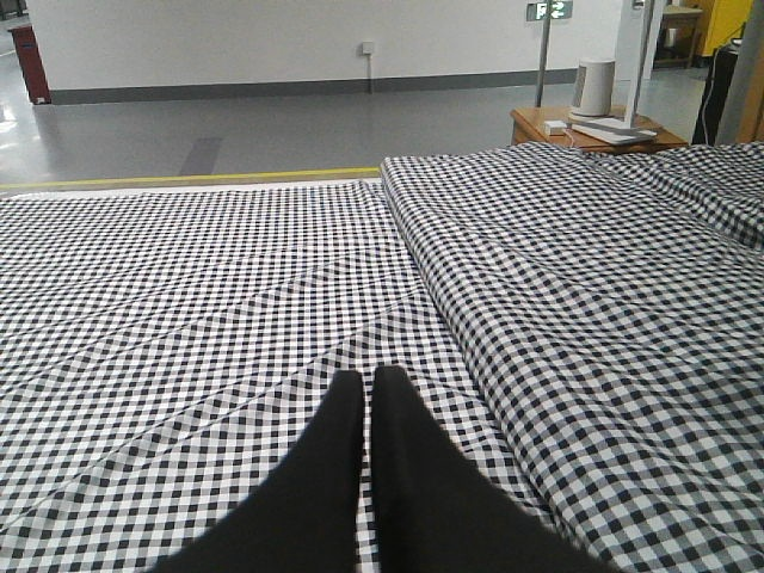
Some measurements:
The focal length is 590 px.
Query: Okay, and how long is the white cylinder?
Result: ~0.6 feet
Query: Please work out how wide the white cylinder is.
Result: ~0.4 feet
